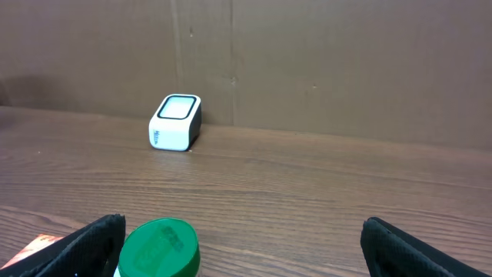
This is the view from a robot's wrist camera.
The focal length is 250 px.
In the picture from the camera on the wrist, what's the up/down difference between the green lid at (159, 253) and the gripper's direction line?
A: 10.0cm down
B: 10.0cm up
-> A
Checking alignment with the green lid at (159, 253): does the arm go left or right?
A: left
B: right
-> A
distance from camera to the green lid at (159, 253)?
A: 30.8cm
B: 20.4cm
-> B
